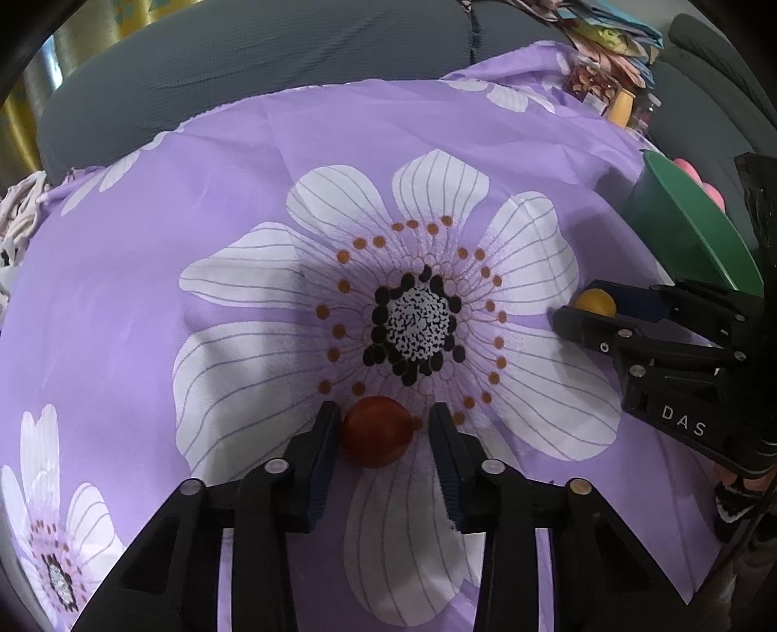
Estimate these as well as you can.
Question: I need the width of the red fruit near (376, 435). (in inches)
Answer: 1.1 inches

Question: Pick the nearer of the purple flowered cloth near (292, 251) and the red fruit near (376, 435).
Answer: the red fruit

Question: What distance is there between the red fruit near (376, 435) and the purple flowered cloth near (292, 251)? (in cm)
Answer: 8.5 centimetres

